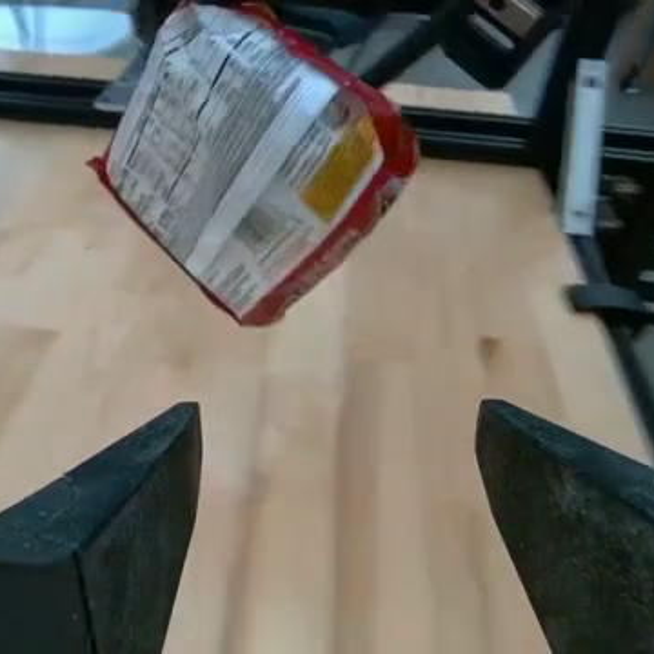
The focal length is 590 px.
- vertical end effector jog to the packet at (255,166) in wrist frame: Up: 4 centimeters.
- the packet at (255,166) lateral offset from jaws: Left: 2 centimeters.
- the packet at (255,166) along-axis offset from fingertips: 11 centimeters.
